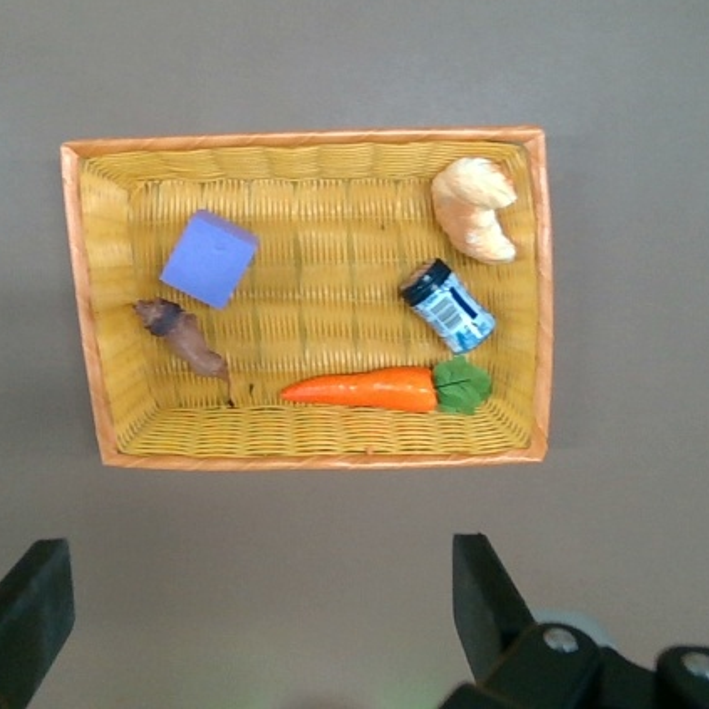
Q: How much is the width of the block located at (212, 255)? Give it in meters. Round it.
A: 0.06 meters
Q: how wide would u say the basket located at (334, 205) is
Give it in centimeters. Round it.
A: 28 centimeters
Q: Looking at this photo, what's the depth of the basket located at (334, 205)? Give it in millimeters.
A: 589 millimeters
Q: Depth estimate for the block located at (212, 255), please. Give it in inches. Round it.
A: 21 inches
